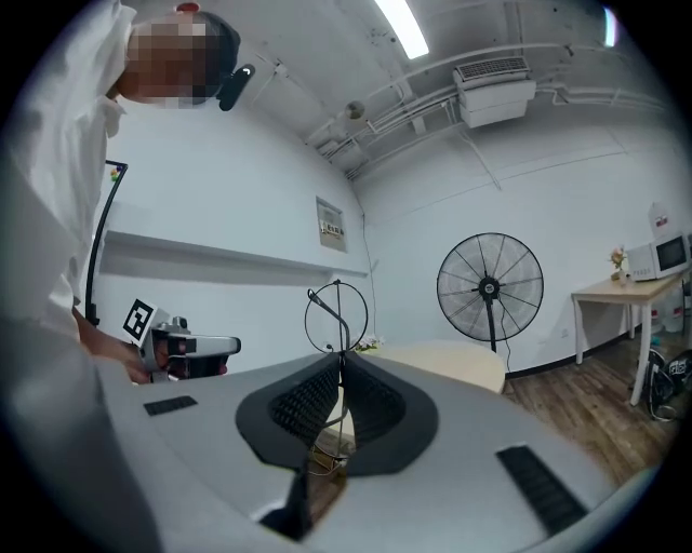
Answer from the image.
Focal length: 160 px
i need the depth for point (260, 258)
Measure in cm.
Answer: ~102cm.
Which one is less deep in the scene, point (381, 353) or point (429, 278)?
Answer: Point (381, 353).
Could you estimate how far point (376, 134) is from the camera? Measure in cm.
Answer: ~176cm.
Compare the depth of point (451, 194) and point (346, 196); which is closer to the camera?
Answer: Point (451, 194).
Please tell me the depth of point (401, 302) as seen from the camera. Measure in cm.
Answer: ~196cm.
Determine the distance from point (260, 258) to point (381, 353). Measure in cm.
Answer: ~104cm.
